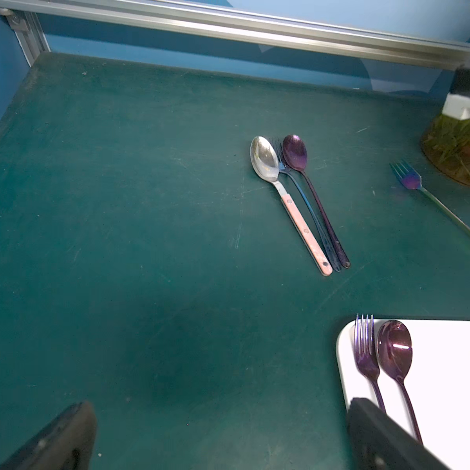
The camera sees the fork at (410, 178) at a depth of 0.394 m.
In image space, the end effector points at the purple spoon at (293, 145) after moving up.
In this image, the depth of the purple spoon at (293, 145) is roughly 0.378 m.
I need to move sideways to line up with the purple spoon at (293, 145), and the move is 0.103 m right.
